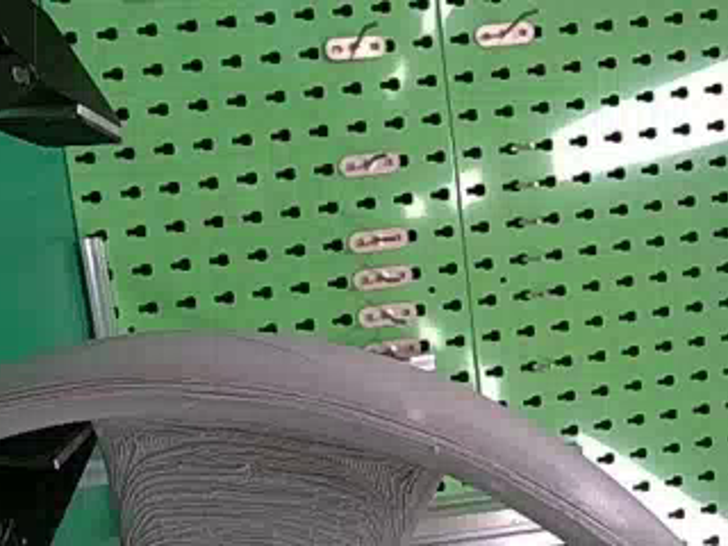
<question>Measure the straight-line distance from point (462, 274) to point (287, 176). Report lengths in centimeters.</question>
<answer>27.0 cm</answer>
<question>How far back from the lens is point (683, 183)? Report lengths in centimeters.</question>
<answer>70.7 cm</answer>
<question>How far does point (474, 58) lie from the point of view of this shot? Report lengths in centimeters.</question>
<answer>65.7 cm</answer>
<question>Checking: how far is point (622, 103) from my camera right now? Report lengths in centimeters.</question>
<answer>68.8 cm</answer>
